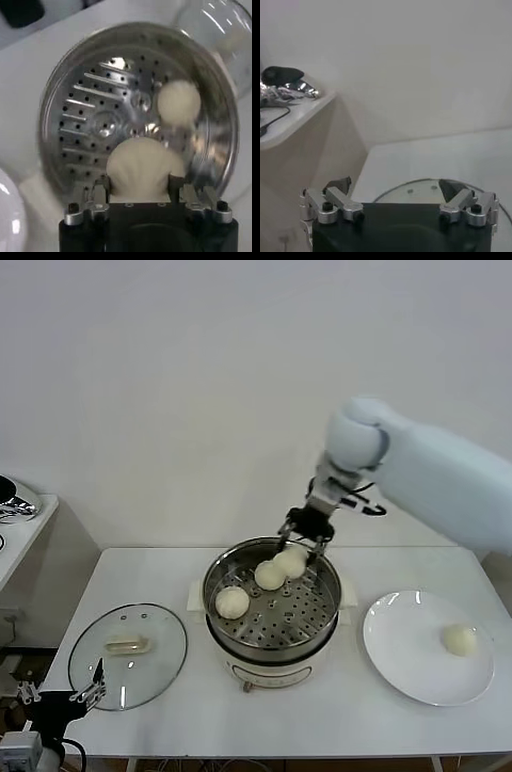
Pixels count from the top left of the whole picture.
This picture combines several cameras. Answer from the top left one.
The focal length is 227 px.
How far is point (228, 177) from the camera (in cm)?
35.1
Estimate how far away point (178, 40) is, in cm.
32.3
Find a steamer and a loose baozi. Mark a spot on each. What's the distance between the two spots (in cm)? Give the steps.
Steamer: at (93, 103), depth ≈ 35.7 cm
Loose baozi: at (179, 101), depth ≈ 35.7 cm
Offset across the image ≈ 13.5 cm
Depth offset = 35.7 - 35.7 = 0.0 cm
Distance = sqrt(offset across the image^2 + depth offset^2) = sqrt(13.5^2 + 0.0^2) = 13.5 cm
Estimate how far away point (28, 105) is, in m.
0.470
